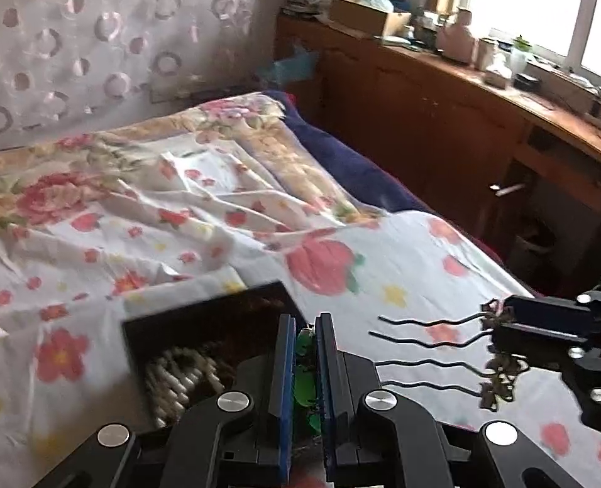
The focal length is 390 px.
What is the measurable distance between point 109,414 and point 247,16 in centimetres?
207.1

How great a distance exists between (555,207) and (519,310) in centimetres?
155.2

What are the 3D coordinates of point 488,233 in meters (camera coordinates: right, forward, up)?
(0.546, 1.034, 0.026)

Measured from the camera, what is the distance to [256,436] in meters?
0.075

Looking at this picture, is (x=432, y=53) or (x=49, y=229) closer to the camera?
(x=49, y=229)

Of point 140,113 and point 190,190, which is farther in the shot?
point 140,113

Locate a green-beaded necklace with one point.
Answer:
(305, 371)

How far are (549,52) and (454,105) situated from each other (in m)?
0.616

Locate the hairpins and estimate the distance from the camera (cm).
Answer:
[429,343], 33.1 cm

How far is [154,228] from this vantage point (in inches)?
31.42

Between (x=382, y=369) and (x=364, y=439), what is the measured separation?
24.7cm

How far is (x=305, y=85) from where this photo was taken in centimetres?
178.4

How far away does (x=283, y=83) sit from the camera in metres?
1.708

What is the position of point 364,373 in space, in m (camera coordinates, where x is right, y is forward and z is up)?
(0.017, 0.097, -0.034)

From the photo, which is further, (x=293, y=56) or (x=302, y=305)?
(x=293, y=56)

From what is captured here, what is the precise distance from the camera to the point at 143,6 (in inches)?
58.82

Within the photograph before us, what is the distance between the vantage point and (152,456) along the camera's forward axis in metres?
0.067

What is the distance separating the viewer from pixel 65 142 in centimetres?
106.7

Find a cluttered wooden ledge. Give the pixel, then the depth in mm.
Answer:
[495,79], 1220 mm

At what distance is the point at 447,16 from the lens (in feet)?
5.033
